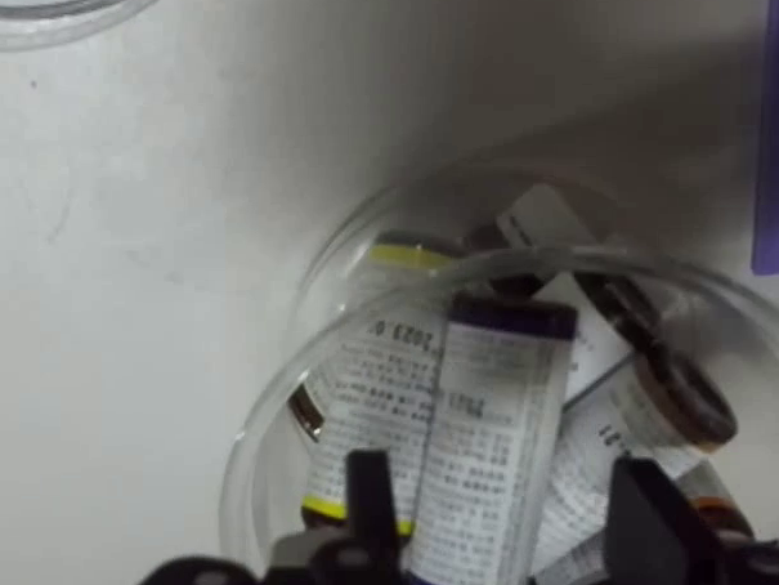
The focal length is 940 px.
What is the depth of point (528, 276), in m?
0.19
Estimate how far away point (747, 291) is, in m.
0.23
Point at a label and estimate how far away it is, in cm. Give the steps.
Pixel: (502, 375)
Edge pixels: (425, 458), (546, 480)
Size in the image = √((546 - 425)² + (480 - 458)²) = 123 px
Actual size ≈ 2.4 cm
Depth = focal length × actual size / size in the image = 940 × 2.4 / 123 = 18.3 cm
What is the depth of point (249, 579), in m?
0.12
